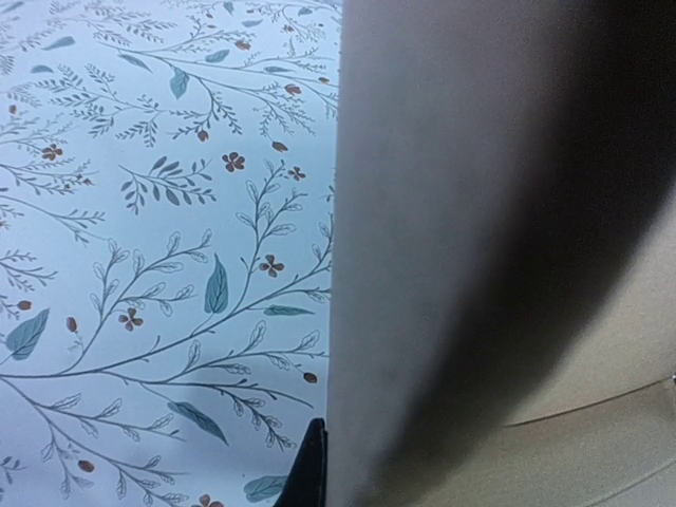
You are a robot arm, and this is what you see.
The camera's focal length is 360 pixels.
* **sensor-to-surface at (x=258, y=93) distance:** 27.6 cm
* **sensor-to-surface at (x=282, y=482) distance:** 6.5 cm
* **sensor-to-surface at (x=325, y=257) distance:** 23.0 cm
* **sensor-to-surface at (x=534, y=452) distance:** 11.0 cm
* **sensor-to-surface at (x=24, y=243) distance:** 15.2 cm
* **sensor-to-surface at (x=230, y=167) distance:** 23.2 cm
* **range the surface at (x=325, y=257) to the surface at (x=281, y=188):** 5.6 cm
